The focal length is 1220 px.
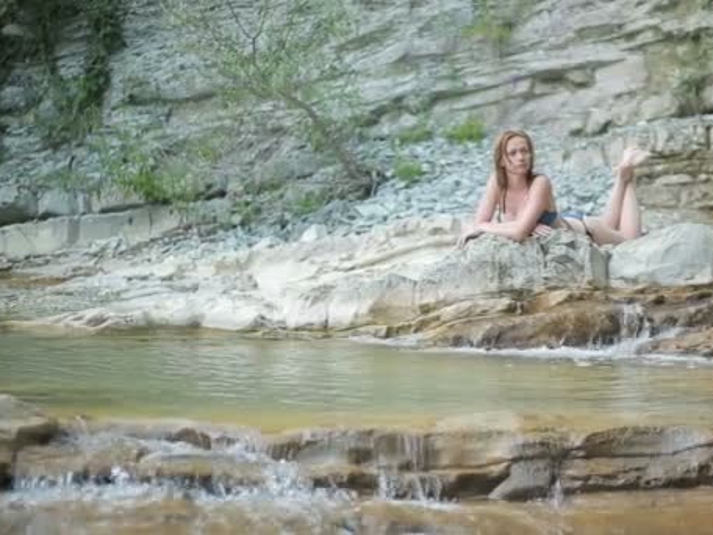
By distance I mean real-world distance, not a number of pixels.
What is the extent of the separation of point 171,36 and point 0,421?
12626 mm

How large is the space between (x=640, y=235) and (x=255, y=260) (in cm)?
387

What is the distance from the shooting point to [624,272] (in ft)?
25.3

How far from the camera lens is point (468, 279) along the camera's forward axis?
7.81 m

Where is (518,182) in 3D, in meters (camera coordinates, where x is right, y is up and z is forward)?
(1.05, 0.55, 7.88)

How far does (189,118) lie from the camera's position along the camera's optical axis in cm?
1520

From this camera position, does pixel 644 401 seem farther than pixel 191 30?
No

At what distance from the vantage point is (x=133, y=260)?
12.9m

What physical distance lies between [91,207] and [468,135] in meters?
4.42

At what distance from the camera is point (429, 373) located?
6.00 meters

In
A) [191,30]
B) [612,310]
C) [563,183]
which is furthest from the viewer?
[191,30]

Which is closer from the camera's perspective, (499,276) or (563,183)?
(499,276)

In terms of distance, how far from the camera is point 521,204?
25.9 feet

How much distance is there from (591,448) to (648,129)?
9.61m

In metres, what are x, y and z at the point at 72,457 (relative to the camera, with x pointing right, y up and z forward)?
(-0.87, -0.59, 3.77)

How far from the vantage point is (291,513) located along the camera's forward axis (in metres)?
3.53

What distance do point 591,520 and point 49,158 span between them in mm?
12680

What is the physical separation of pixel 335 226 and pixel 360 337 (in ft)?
15.1

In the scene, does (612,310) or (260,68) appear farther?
(260,68)

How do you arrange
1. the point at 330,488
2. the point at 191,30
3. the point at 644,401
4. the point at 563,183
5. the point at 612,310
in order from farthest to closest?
the point at 191,30 → the point at 563,183 → the point at 612,310 → the point at 644,401 → the point at 330,488

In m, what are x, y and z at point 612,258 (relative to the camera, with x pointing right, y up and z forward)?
(1.66, 0.06, 7.84)

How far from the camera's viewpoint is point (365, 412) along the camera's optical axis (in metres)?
4.45

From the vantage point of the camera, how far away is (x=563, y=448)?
3815mm
